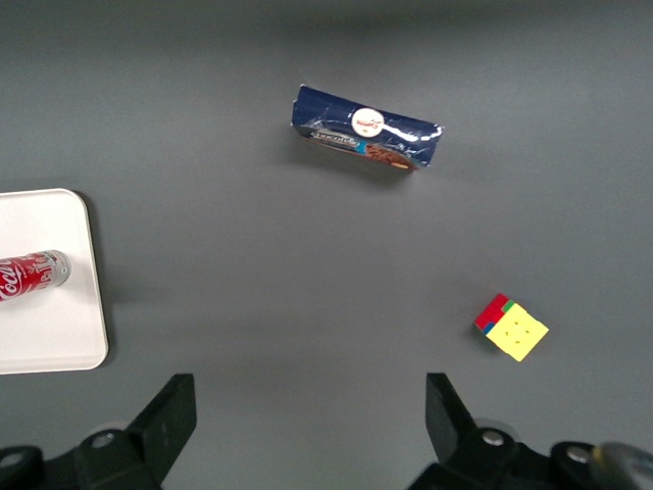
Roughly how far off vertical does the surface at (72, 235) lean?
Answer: 89°.
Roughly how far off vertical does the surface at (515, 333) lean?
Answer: 86°.
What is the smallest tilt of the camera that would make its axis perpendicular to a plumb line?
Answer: 83°.
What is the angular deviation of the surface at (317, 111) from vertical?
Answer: 85°.
